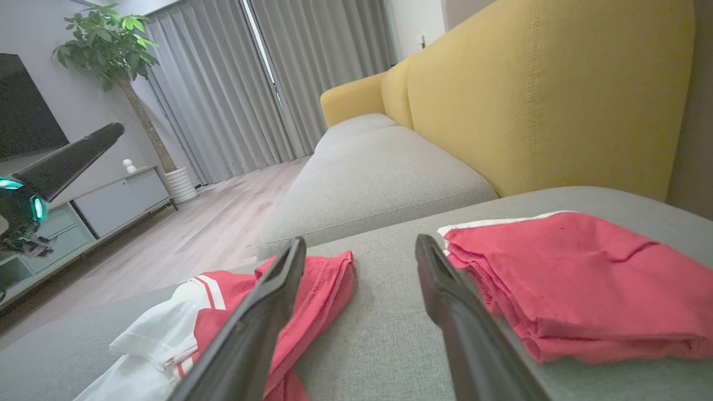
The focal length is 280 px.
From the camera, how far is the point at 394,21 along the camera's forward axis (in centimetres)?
275.1

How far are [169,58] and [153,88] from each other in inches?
16.75

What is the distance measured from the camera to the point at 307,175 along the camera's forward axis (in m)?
0.948

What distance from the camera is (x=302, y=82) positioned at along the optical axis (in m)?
3.335

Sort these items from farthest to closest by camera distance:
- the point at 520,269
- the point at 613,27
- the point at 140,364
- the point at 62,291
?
the point at 62,291, the point at 613,27, the point at 140,364, the point at 520,269

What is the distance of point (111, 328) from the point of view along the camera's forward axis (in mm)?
370

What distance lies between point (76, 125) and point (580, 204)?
3.468 meters

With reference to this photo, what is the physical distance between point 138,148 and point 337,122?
2.180 meters

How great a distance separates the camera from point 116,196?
2.163 meters

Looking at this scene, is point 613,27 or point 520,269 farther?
point 613,27

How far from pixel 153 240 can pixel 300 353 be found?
2.425 metres

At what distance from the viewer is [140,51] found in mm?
2546

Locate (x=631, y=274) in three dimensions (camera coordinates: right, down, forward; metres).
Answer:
(0.206, 0.039, 0.198)

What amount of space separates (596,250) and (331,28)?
3.698m

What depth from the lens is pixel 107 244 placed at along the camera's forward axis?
238.4 cm

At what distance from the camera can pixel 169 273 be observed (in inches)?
57.37

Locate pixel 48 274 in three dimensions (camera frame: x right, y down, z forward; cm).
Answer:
(-191.0, 32.4, 160.8)

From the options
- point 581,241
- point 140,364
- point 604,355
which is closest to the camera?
point 604,355

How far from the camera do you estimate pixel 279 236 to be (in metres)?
0.607

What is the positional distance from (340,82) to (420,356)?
3.636 meters

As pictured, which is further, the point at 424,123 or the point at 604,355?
the point at 424,123

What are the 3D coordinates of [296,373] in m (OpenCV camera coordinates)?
(-0.048, 0.119, 0.214)

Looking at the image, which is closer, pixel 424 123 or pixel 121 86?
pixel 424 123
